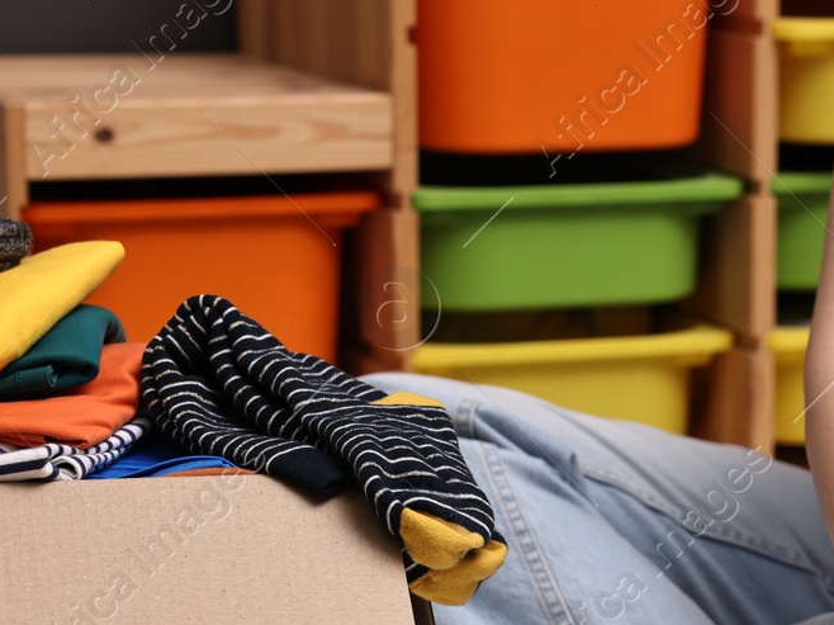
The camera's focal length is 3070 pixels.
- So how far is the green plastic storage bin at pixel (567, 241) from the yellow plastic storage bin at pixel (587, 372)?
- I'd say 0.13 meters.
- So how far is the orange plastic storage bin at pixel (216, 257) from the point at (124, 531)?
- I'd say 0.83 meters.
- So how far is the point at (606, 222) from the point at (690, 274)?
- I'd say 0.12 meters.
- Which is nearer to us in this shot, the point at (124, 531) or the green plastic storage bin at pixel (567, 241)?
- Looks like the point at (124, 531).
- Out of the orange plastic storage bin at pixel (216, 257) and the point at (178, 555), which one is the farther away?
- That would be the orange plastic storage bin at pixel (216, 257).
